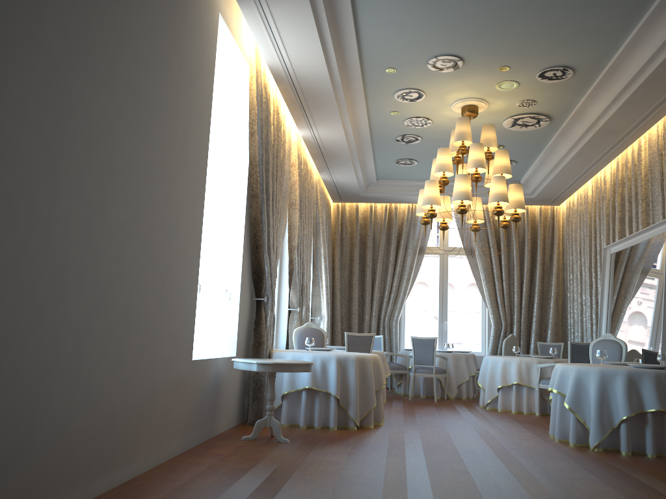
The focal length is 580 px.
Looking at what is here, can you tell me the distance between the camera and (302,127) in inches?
335

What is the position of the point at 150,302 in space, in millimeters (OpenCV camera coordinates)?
(-1317, 383, 4163)

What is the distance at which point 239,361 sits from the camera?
5.58 m

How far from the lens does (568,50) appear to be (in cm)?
648

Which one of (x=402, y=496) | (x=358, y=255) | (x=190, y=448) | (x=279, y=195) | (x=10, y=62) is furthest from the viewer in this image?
(x=358, y=255)

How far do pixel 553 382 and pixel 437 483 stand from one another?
9.88 ft

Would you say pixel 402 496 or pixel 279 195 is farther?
pixel 279 195

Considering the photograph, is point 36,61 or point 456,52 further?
point 456,52

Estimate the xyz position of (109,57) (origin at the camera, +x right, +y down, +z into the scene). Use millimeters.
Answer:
(-1358, -1169, 3507)

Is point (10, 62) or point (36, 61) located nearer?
point (10, 62)

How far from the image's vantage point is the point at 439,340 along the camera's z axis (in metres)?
12.8

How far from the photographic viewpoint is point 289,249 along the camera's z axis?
358 inches

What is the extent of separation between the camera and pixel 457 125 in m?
7.76

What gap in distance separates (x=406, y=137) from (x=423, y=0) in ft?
12.6

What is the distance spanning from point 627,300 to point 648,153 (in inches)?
83.7

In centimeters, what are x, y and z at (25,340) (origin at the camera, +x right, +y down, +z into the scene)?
(-148, 44, 278)

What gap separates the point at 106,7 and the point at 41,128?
1.04 meters

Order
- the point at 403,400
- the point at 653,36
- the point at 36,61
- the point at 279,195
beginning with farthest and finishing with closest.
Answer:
1. the point at 403,400
2. the point at 279,195
3. the point at 653,36
4. the point at 36,61

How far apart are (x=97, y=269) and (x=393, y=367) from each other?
8.10 meters

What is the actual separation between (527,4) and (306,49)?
2.28 metres

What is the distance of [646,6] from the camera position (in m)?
5.59

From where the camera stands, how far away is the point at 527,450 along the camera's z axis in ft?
18.5

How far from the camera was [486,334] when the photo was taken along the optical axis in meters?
12.6
